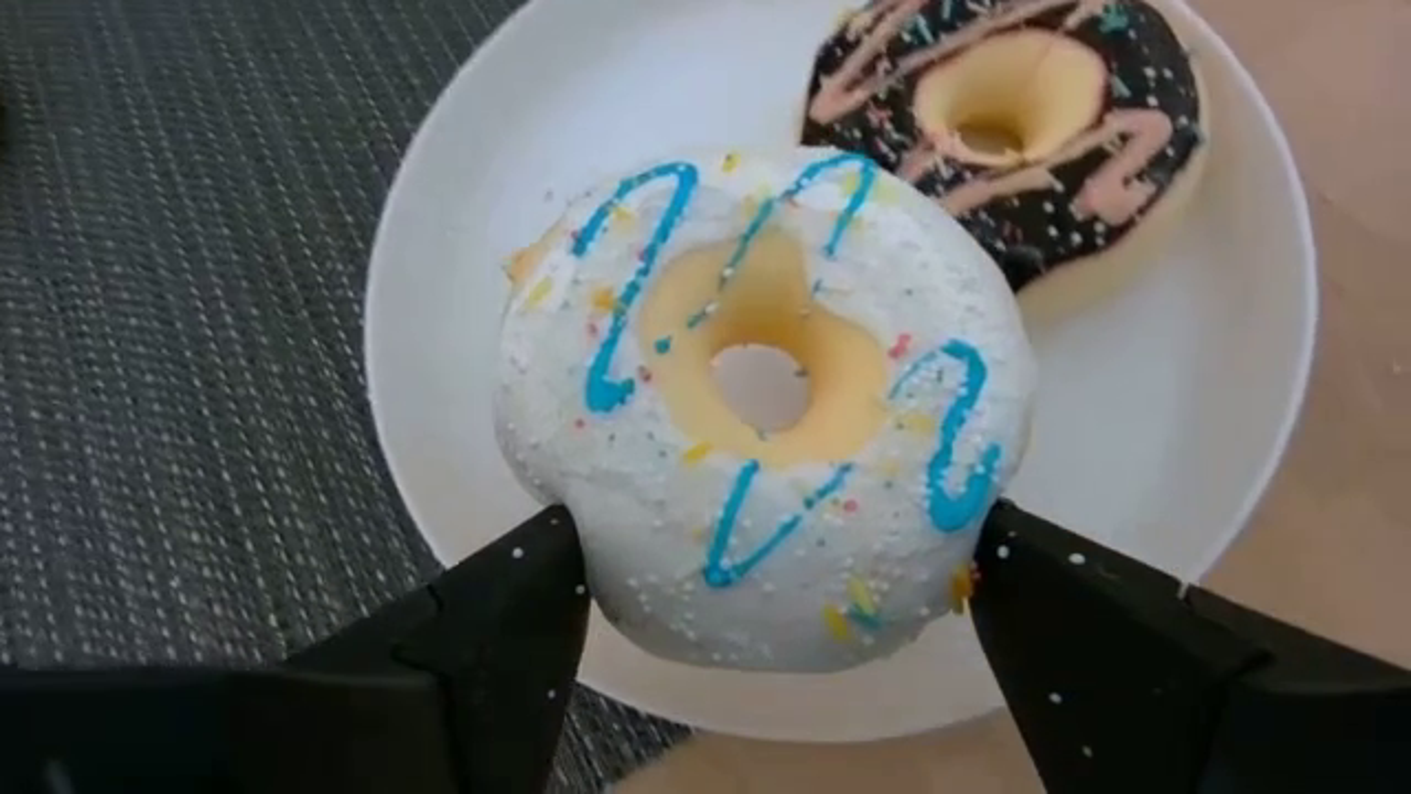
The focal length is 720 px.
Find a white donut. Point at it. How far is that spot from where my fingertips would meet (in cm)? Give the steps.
Where the fingertips would meet: pixel (781, 525), depth ≈ 10.9 cm
White donut: pixel (781, 541), depth ≈ 8.2 cm
Ahead = object depth − fingertip depth = 8.2 − 10.9 = -2.7 cm
Right of the fingertips ≈ -0.3 cm
Down from the fingertips ≈ -0.3 cm
Total distance = √(ahead² + right² + down²) = √((-2.7)² + (-0.3)² + (-0.3)²) = 2.7 cm
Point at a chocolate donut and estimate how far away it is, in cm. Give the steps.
Position in the image: (1065, 73)
Edges: (836, 145), (1202, 145)
Span in the image = 1202 − 836 = 366 px
Actual span ≈ 6.4 cm
Depth = focal length × actual span / span in the image = 720 × 6.4 / 366 = 12.6 cm
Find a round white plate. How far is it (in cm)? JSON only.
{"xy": [609, 80], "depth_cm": 17.9}
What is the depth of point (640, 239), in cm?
9.4
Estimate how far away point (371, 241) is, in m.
0.196
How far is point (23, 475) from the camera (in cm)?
19.5
